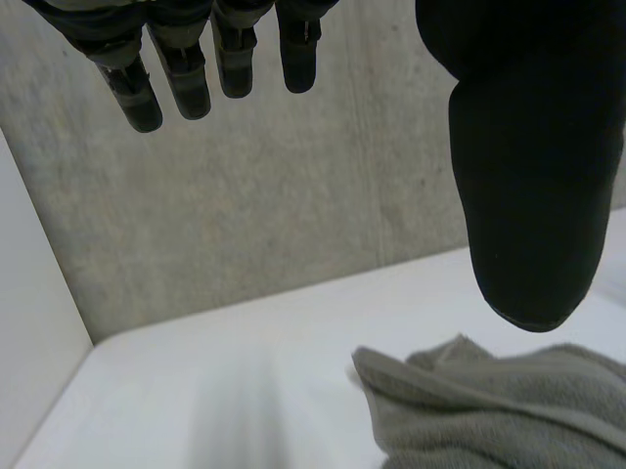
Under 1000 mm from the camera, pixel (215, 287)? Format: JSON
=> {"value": true}
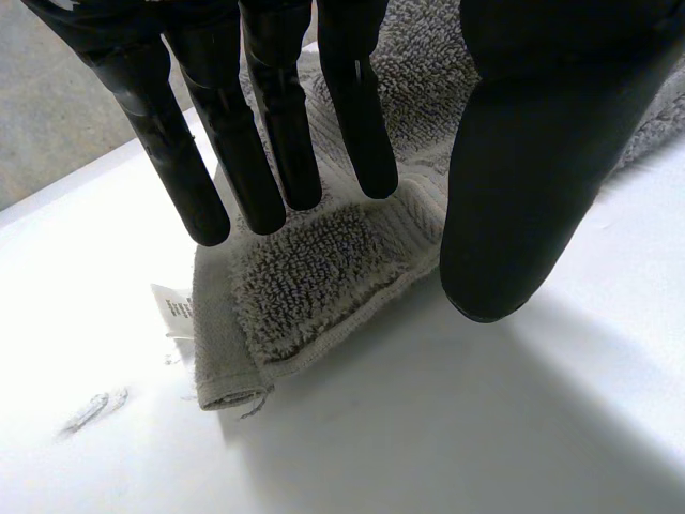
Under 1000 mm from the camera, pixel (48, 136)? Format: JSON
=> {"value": true}
